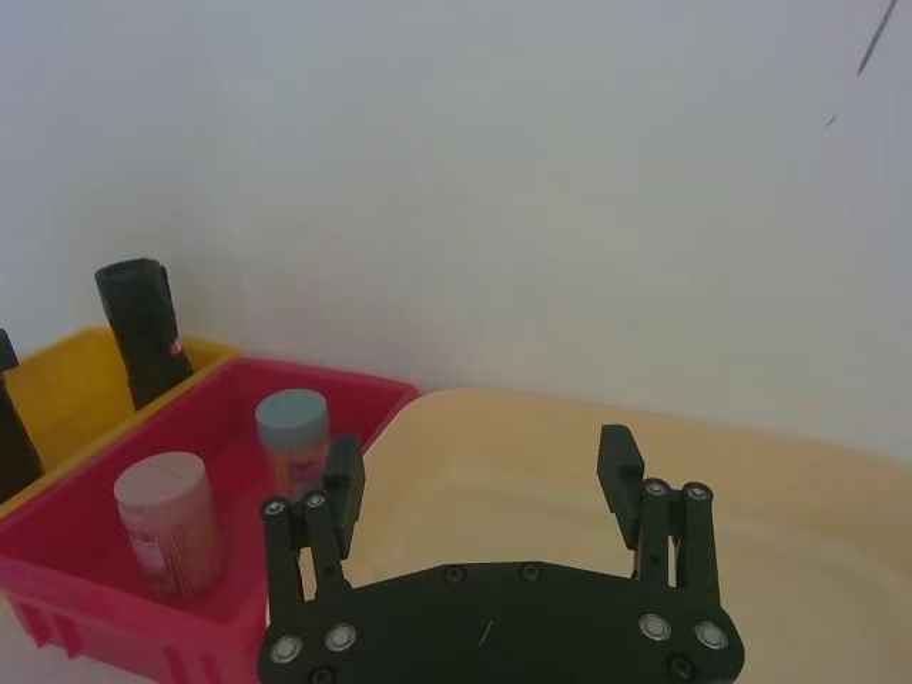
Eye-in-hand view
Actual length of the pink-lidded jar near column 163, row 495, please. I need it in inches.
~3.6 inches
